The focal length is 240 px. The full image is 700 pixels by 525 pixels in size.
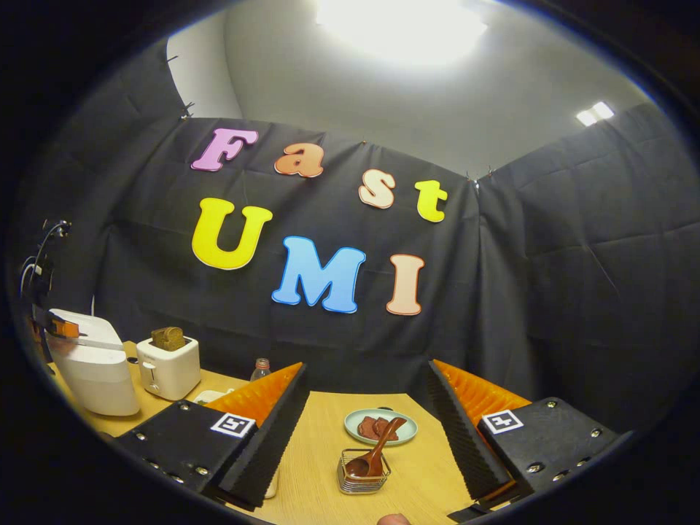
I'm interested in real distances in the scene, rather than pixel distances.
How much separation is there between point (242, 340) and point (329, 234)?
60.8cm

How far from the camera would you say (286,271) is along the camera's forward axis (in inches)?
35.23

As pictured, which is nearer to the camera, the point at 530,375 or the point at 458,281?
the point at 530,375

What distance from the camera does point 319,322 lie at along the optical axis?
87.9 centimetres

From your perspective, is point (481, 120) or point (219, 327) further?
point (481, 120)

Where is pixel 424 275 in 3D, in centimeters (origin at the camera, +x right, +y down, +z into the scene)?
(32.9, 6.4, 100.8)

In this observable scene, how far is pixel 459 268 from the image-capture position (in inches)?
40.28

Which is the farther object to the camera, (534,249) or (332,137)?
(332,137)

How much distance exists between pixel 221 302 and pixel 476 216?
4.310 feet

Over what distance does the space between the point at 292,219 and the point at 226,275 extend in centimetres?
37.3

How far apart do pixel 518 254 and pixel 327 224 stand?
33.83 inches

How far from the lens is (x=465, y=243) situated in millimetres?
1061

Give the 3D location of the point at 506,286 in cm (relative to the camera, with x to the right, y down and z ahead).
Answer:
(67.2, 11.4, 84.3)

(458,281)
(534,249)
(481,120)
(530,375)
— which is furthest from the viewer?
(481,120)

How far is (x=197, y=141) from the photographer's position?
0.88m

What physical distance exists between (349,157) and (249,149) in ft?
1.68

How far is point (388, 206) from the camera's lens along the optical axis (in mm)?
1056

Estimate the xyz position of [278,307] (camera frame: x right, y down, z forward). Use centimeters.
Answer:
(-27.9, 19.4, 86.0)

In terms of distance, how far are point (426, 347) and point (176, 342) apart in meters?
0.95

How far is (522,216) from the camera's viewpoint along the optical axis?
0.86 meters

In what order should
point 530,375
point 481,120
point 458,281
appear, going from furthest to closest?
point 481,120 > point 458,281 > point 530,375

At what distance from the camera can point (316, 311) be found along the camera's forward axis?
88.6 cm

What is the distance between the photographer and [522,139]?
57.49 inches
